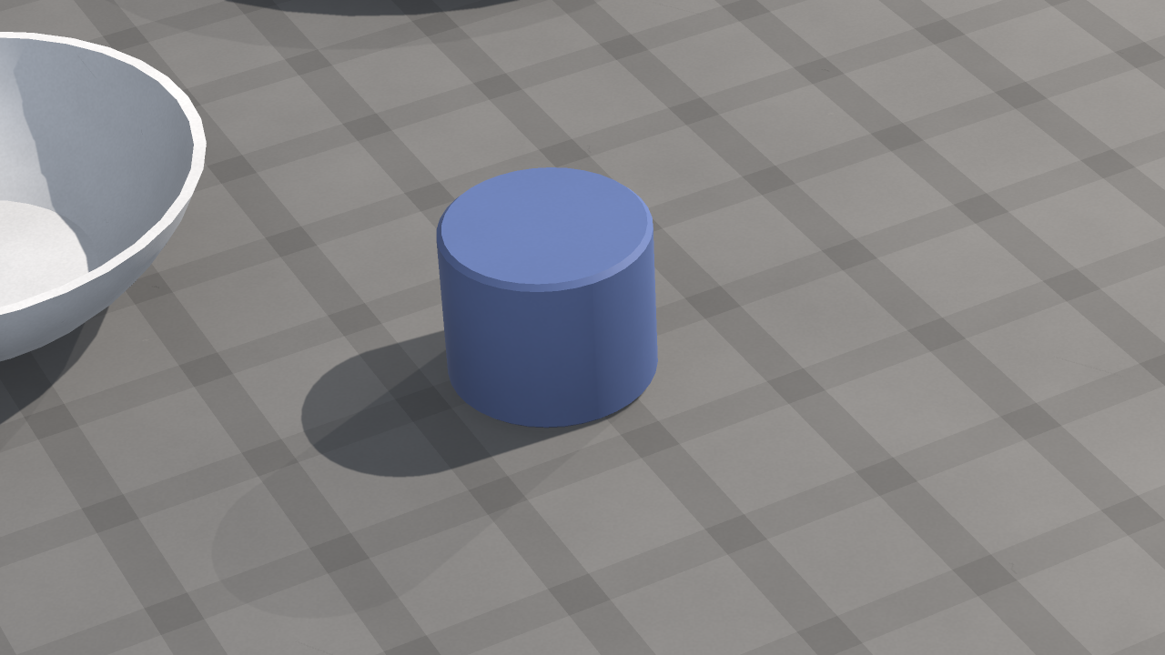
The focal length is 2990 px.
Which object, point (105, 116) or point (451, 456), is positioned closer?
point (451, 456)

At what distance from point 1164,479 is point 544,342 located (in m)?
0.140

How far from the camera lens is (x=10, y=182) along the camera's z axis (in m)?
0.760

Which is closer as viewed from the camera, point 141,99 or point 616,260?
point 616,260

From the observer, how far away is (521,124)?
2.575ft

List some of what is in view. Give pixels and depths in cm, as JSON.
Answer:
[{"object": "cylinder", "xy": [548, 297], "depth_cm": 65.7}]

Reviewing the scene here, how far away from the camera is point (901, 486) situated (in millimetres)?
659

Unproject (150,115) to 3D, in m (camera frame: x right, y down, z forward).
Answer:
(-0.107, -0.053, 0.744)

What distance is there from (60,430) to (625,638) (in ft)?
0.492

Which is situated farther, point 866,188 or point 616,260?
point 866,188

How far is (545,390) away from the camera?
2.207 feet

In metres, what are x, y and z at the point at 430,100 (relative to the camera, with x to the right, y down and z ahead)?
(-0.040, -0.060, 0.796)

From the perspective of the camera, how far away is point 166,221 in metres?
0.691

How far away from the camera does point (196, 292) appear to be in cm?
73.0

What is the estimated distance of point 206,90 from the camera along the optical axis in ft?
2.642

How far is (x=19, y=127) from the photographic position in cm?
76.3

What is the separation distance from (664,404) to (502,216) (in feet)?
0.187
